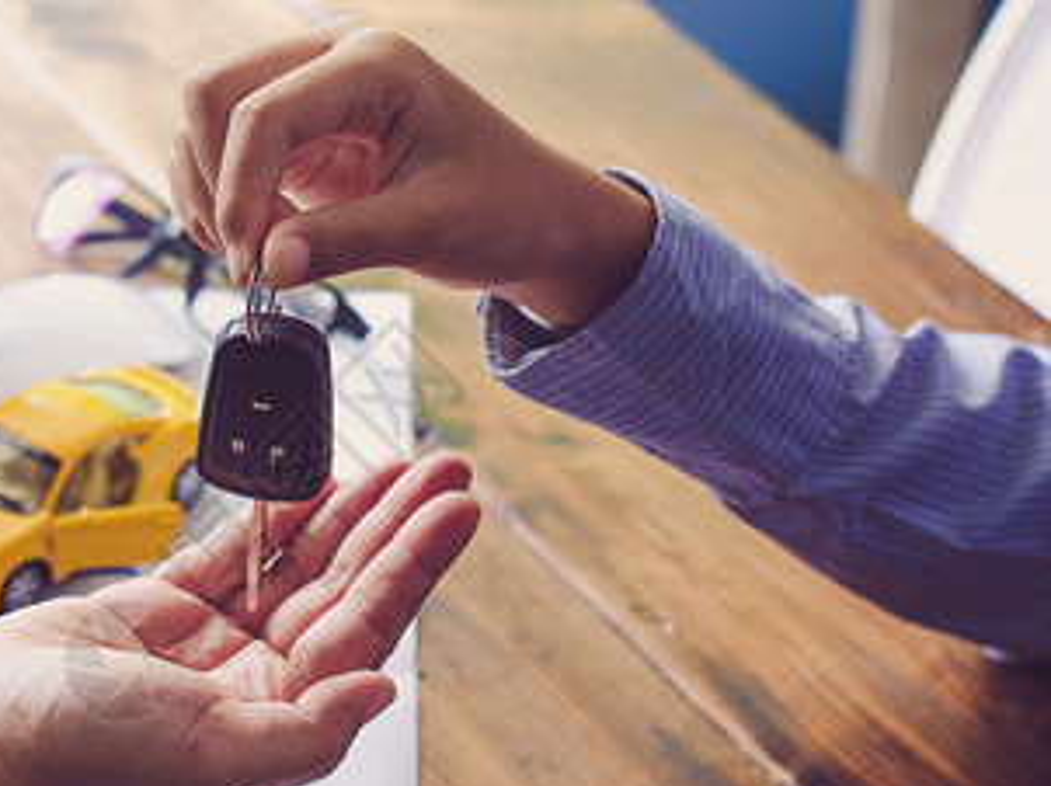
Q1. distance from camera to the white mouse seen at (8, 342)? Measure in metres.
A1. The camera is 0.798 metres from the white mouse seen at (8, 342).

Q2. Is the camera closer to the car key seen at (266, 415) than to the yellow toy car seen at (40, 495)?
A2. Yep.

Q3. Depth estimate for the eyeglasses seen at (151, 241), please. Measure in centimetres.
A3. Its depth is about 86.3 centimetres.

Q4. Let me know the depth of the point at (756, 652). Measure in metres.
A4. Somewhere near 0.736 metres.

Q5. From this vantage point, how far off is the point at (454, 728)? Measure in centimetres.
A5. Roughly 70.8 centimetres.

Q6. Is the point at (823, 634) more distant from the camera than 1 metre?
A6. Nope.

